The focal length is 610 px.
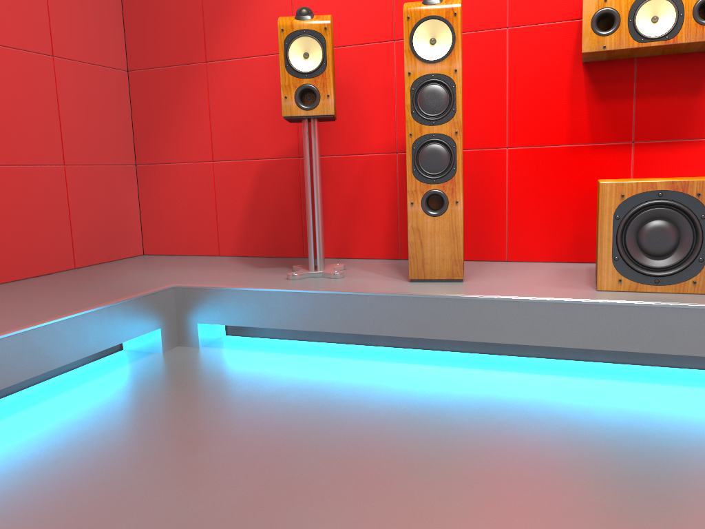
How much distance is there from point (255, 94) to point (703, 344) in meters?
2.24

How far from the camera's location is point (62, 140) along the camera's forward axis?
114 inches

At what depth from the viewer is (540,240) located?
2.67 meters

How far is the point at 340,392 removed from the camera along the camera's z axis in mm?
1886

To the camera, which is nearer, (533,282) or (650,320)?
(650,320)

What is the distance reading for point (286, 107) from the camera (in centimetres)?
237

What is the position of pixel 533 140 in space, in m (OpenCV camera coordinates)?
(0.77, -0.53, 2.61)

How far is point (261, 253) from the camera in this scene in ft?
10.4

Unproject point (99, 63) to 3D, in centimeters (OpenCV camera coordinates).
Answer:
(-129, -102, 310)

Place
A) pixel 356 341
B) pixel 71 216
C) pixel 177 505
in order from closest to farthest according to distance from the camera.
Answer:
pixel 177 505 < pixel 356 341 < pixel 71 216

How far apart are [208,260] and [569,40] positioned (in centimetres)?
195

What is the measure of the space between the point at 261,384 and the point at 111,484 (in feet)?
2.20

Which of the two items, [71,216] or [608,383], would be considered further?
[71,216]

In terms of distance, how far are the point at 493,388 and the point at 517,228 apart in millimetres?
1022

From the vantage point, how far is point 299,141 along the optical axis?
9.85ft

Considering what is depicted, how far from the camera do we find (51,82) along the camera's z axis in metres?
2.83

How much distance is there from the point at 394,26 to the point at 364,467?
6.73 ft

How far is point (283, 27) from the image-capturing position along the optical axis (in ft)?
7.63

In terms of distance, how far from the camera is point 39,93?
2.77 m

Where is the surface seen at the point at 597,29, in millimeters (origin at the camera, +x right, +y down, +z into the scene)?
(907, -866, 2255)

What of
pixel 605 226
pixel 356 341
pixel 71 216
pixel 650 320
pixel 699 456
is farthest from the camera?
pixel 71 216

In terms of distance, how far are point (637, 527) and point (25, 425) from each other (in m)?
1.56
